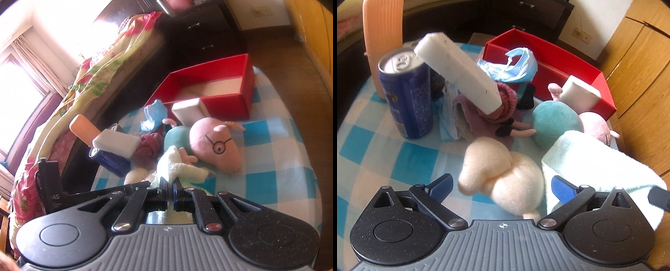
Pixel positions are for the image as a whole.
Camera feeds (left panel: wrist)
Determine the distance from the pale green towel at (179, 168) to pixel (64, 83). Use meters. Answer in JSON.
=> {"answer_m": 3.118}
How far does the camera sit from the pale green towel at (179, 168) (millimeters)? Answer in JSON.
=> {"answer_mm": 129}
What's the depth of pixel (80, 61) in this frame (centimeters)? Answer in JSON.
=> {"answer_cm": 202.0}
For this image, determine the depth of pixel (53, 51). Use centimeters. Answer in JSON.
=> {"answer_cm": 197.6}
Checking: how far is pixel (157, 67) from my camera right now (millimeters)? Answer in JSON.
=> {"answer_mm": 970}
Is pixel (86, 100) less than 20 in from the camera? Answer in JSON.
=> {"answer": false}
